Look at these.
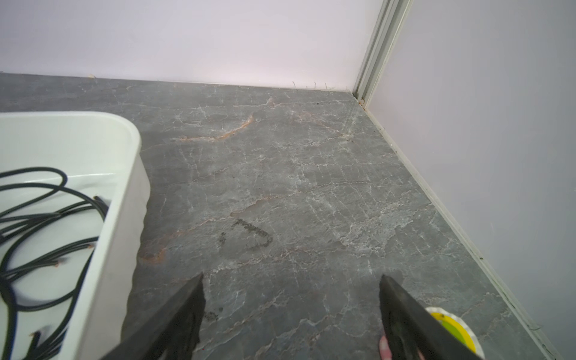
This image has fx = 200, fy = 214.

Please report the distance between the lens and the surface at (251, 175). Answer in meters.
0.242 metres
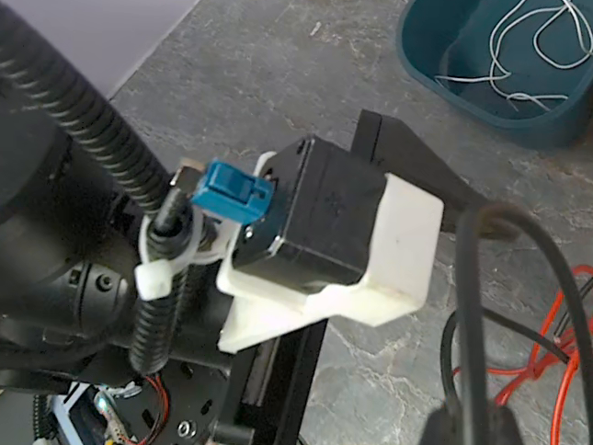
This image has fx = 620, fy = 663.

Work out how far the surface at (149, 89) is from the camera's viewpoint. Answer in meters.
0.702 metres
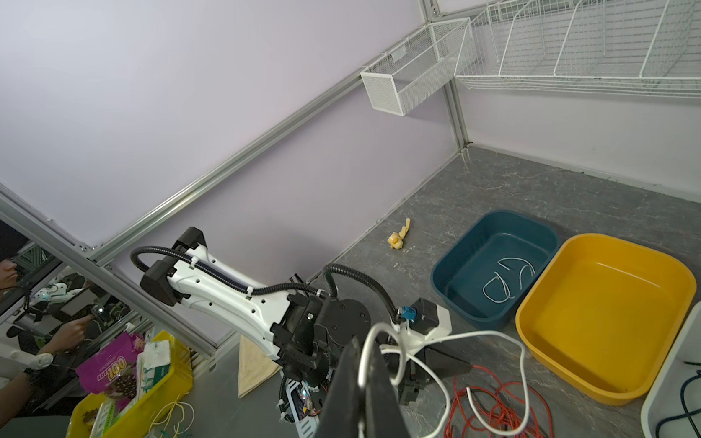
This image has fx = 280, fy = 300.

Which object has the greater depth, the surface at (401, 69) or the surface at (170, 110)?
the surface at (401, 69)
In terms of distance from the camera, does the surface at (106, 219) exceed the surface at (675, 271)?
yes
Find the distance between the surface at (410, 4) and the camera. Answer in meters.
0.740 metres
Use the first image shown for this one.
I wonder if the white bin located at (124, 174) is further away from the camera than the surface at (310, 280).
no
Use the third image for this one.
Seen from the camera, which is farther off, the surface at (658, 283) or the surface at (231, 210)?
the surface at (231, 210)
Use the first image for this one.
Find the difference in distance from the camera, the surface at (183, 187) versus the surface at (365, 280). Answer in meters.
0.034 metres
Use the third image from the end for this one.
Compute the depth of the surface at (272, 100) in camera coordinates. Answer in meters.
0.365 metres
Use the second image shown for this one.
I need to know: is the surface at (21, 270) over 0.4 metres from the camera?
no
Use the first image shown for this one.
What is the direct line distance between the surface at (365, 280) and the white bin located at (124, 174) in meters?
0.207 metres
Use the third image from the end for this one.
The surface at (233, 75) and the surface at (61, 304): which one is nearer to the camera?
the surface at (61, 304)
